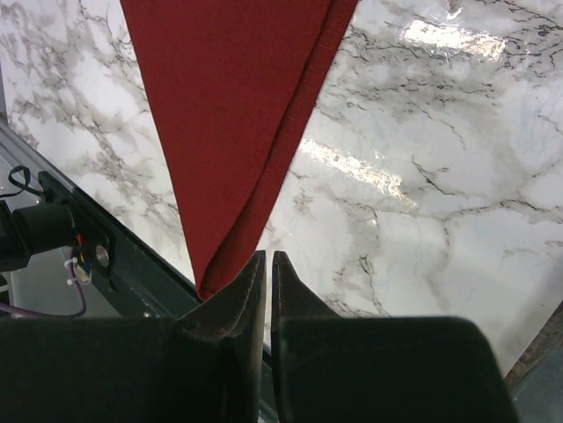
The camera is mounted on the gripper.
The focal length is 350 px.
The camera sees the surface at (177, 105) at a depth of 0.30 metres.
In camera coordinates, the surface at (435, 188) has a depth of 0.19 metres.
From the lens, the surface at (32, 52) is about 0.44 metres away.
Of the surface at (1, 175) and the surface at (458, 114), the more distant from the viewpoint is the surface at (1, 175).
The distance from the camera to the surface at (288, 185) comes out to 0.25 metres.
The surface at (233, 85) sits 0.26 metres from the camera.
